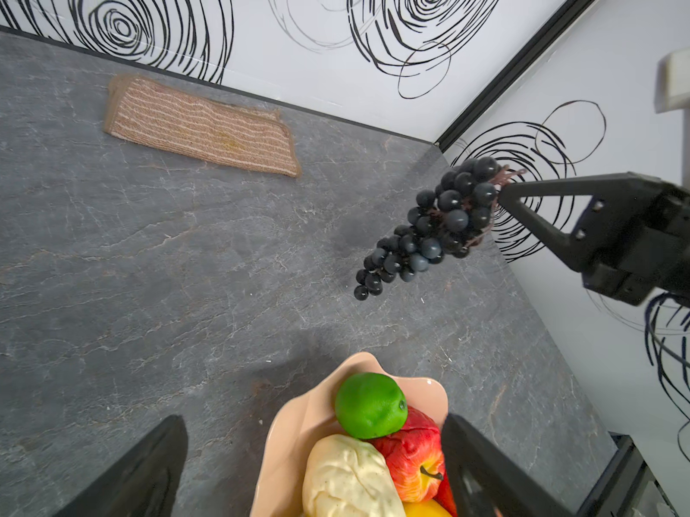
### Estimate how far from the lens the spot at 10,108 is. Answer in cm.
Approx. 26.5 cm

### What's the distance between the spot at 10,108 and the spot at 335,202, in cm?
Approx. 39.4 cm

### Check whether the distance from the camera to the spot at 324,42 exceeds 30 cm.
Yep

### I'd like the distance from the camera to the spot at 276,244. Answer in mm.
Approx. 369 mm

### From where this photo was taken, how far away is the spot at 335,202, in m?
Approx. 0.477 m

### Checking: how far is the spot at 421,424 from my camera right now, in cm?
Approx. 26.1 cm

